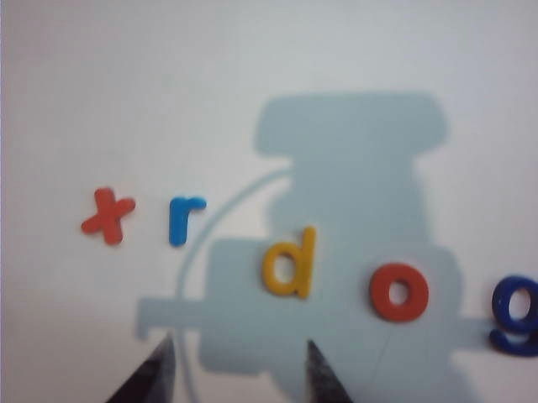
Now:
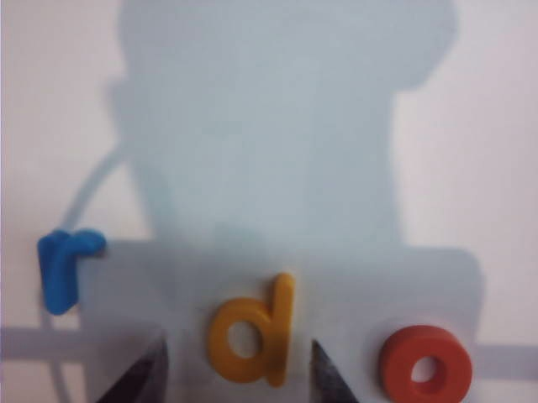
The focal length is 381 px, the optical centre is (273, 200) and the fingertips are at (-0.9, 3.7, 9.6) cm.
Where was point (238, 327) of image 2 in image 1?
[281, 260]
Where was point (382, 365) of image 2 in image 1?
[371, 287]
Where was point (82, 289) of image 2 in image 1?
[190, 234]
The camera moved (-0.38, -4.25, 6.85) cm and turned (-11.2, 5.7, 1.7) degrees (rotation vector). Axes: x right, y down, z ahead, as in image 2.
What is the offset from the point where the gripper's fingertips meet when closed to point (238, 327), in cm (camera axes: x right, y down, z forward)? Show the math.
In image 1: (281, 260)
Lens distortion: small
Corrected for the turn = (281, 260) rotated by (11.2, -5.7, -1.7) degrees = (244, 185)
Parallax in y = 185 - 327 = -142 px
Pixels from centre = 185 - 200 = -15 px
Depth = (focal length × move down - pixels from centre × move ahead) / parallax = (381 × (-4.25) - (-15) × 6.85) / (-142) = (-1619.25 - (-102.75)) / (-142) = -1516.5 / (-142) = 10.7 cm
Right of the camera = (x - centre x) × depth / focal length = (238 - 273) × 10.7 / 381 = -1.0 cm
Down from the camera = (y - centre y) × depth / focal length = (327 - 200) × 10.7 / 381 = 3.6 cm
From the fingertips = (right, down, depth) - fingertips = (-1.0, 3.6, 10.7) - (-0.9, 3.7, 9.6) = (-0.1, -0.1, 1.1) cm
Would the fingertips close on that exact spot? maybe
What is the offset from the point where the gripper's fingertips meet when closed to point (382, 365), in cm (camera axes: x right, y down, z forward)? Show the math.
In image 1: (371, 287)
Lens distortion: small
Corrected for the turn = (371, 287) rotated by (11.2, -5.7, -1.7) degrees = (331, 208)
Parallax in y = 208 - 365 = -157 px
Pixels from centre = 208 - 200 = 8 px
Depth = (focal length × move down - pixels from centre × move ahead) / parallax = (381 × (-4.25) - 8 × 6.85) / (-157) = (-1619.25 - 54.8) / (-157) = -1674.05 / (-157) = 10.7 cm
Right of the camera = (x - centre x) × depth / focal length = (382 - 273) × 10.7 / 381 = 3.1 cm
Down from the camera = (y - centre y) × depth / focal length = (365 - 200) × 10.7 / 381 = 4.6 cm
From the fingertips = (right, down, depth) - fingertips = (3.1, 4.6, 10.7) - (-0.9, 3.7, 9.6) = (4.0, 0.9, 1.1) cm
Would the fingertips close on that exact spot? maybe
